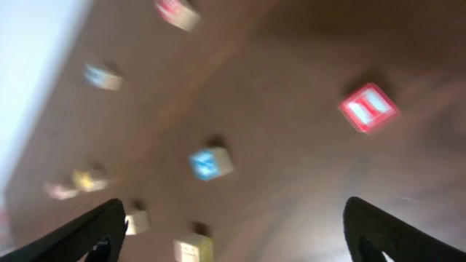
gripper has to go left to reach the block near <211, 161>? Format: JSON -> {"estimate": true}
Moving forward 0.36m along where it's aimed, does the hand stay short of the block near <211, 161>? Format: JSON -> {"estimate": false}
